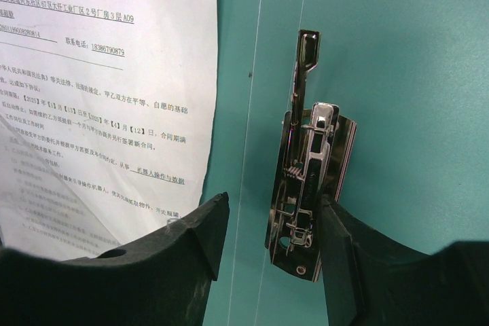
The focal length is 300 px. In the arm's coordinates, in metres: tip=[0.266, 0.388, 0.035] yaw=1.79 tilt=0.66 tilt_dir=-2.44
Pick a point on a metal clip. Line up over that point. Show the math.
Metal clip: pixel (318, 132)
Going straight down, the gripper lands at: (270, 200)
Error right in the picture ≈ 0.023 m
Error up in the picture ≈ 0.036 m
Picture right, in the arm's axes = (cos(yaw), sin(yaw)) = (cos(1.79), sin(1.79)) = (-0.217, 0.976)
Picture up, in the arm's axes = (-sin(yaw), cos(yaw)) = (-0.976, -0.217)
Move = error right * picture right + error up * picture up = 0.023 * (-0.217, 0.976) + 0.036 * (-0.976, -0.217) = (-0.040, 0.015) m
Target = tip + move = (0.266, 0.388) + (-0.040, 0.015) = (0.226, 0.403) m
Length of the move = sqrt((-0.040)^2 + 0.015^2) = 0.043 m
Lined up already (within 0.02 m)? 0.043 >= 0.02, so no
